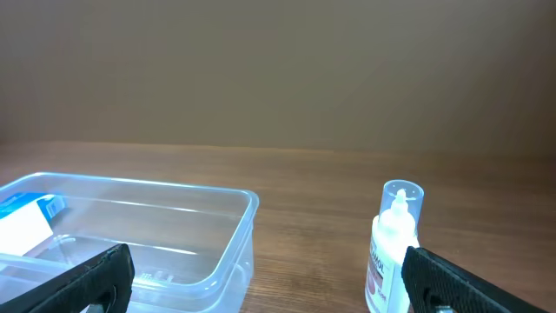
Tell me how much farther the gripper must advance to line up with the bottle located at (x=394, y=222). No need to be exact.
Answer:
11 centimeters
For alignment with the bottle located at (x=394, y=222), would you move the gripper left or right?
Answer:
right
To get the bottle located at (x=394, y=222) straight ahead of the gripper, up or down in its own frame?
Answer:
down
